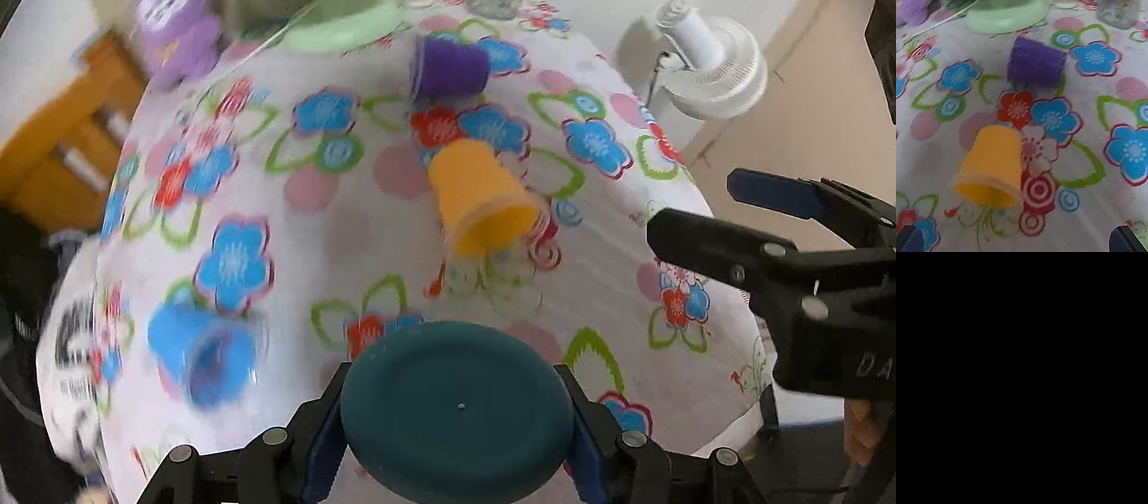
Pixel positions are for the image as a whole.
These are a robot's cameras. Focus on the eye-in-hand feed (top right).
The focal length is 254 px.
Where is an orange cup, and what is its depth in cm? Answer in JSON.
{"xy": [989, 166], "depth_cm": 23.3}
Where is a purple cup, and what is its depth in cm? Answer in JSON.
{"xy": [1036, 64], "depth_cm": 31.0}
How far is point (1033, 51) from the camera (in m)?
0.308
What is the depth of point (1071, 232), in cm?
25.8
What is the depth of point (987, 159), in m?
0.241
